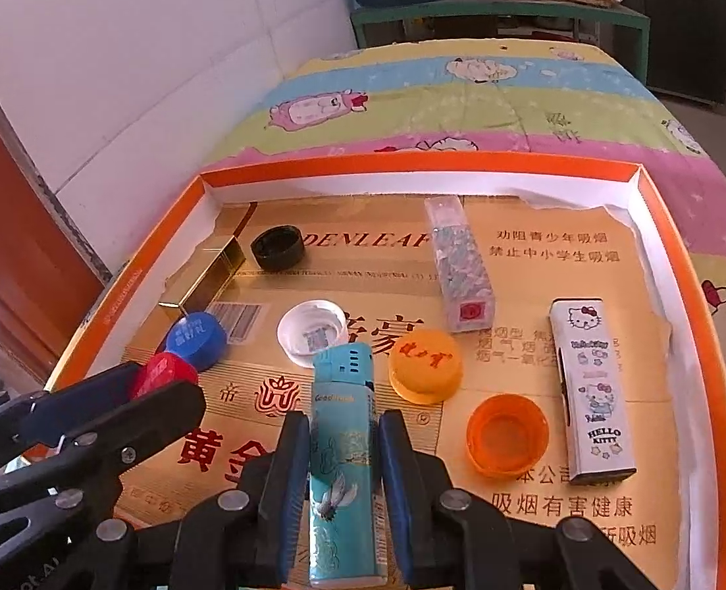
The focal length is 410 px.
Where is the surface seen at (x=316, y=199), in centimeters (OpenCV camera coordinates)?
(-3.1, -6.5, 26.9)

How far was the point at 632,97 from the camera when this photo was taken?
0.331 m

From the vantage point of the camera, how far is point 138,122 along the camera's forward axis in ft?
1.031

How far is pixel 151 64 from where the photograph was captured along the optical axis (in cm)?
31.7

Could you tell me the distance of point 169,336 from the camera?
18.7 cm

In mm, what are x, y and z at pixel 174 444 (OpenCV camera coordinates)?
(-87, 69, 163)

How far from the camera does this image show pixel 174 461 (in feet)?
0.519

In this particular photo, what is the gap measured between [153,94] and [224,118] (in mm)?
123

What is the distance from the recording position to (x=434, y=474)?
0.295 ft

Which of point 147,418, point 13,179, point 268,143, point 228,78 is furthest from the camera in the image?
point 228,78

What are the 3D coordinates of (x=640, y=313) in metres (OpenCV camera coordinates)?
(0.134, 0.007, 0.161)

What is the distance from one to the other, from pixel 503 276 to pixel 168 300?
0.175 metres

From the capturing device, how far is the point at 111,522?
61mm

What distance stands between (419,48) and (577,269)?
0.495 meters

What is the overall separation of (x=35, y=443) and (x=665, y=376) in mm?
256

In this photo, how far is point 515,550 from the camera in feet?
0.199

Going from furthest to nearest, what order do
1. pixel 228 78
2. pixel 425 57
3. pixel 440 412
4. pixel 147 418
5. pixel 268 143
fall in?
pixel 425 57 > pixel 228 78 > pixel 268 143 > pixel 440 412 > pixel 147 418

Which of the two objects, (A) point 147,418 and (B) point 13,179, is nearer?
(A) point 147,418

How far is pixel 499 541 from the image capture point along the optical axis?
0.064 metres

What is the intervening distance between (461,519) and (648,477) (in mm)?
103

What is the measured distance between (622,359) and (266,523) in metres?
0.156

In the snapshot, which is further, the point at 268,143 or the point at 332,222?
the point at 268,143

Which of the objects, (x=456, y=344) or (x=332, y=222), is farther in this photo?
(x=332, y=222)
